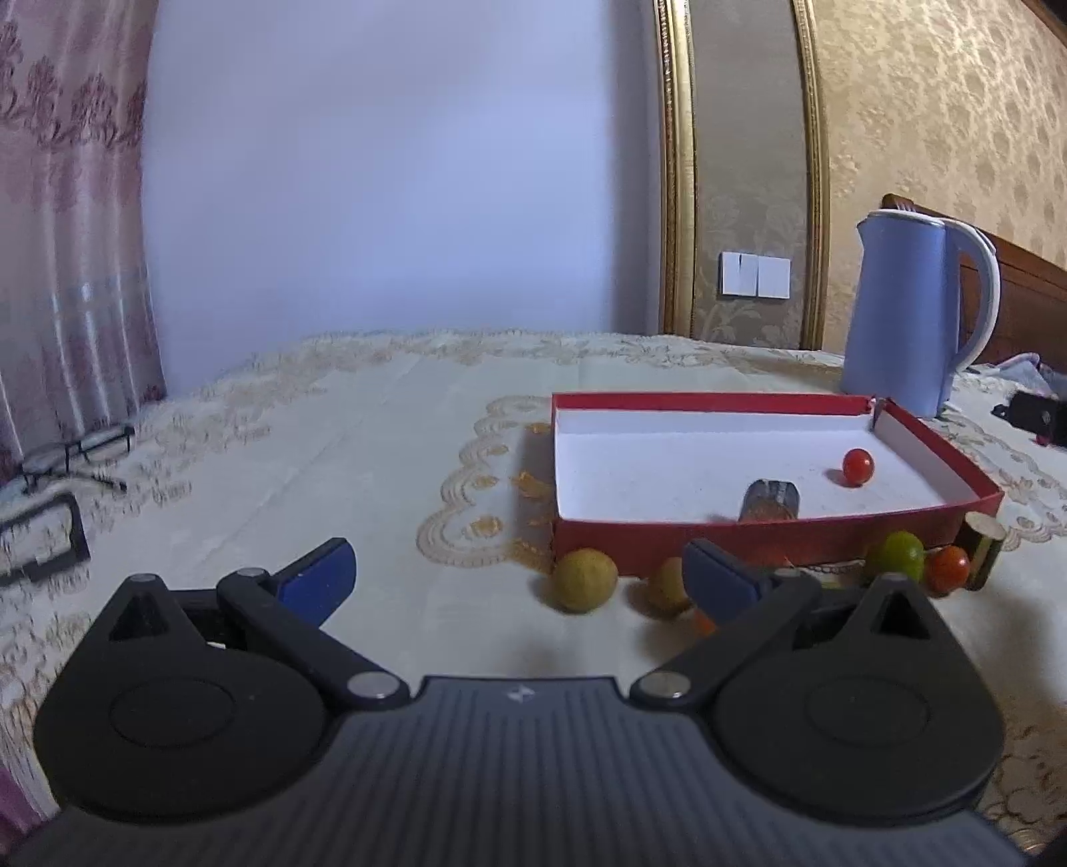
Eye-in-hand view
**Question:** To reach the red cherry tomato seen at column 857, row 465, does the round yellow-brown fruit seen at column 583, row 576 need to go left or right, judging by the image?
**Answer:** right

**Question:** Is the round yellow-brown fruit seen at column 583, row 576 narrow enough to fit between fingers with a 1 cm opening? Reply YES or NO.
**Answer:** NO

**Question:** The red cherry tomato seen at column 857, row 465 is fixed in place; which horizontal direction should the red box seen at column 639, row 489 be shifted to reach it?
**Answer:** right

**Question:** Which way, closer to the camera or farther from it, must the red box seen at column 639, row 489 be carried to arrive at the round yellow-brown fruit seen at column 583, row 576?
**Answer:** closer

